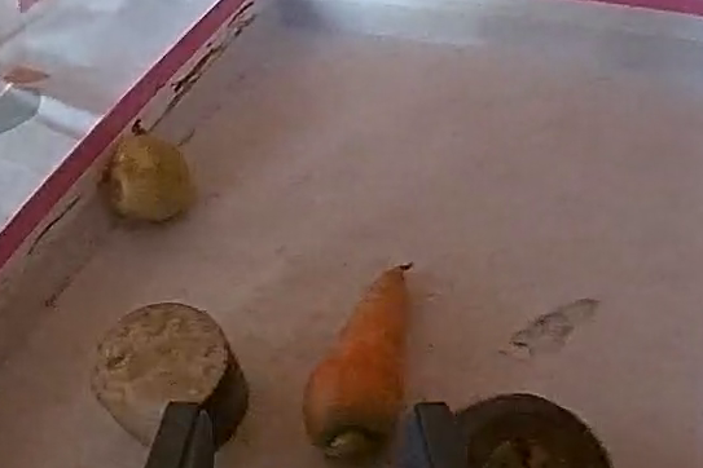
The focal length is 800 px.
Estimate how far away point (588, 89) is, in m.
0.234
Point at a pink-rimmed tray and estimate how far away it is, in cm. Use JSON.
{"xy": [549, 141], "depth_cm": 22.4}
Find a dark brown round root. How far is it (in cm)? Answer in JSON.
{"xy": [167, 351], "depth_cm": 17.4}
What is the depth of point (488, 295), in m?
0.192
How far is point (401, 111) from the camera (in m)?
0.248
